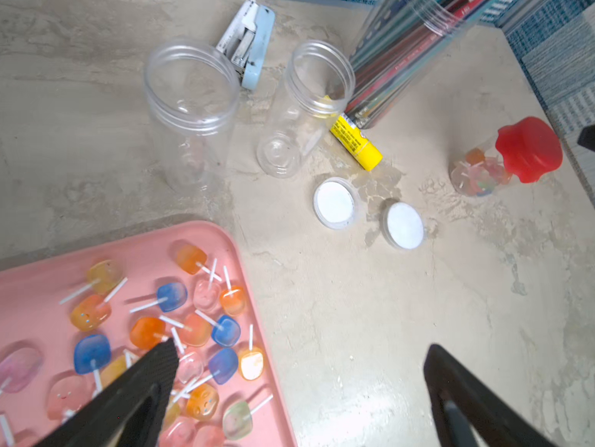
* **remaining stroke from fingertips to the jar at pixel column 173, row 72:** 98mm
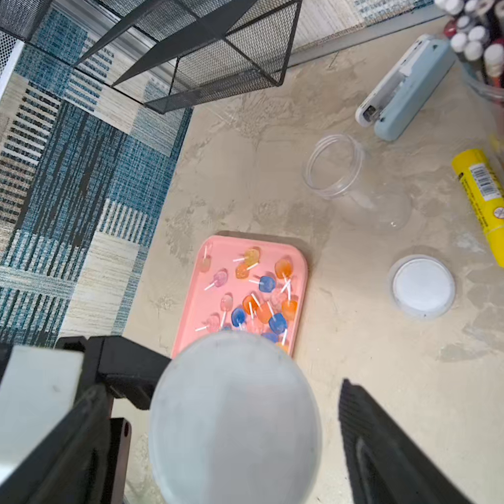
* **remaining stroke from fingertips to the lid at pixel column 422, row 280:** 195mm
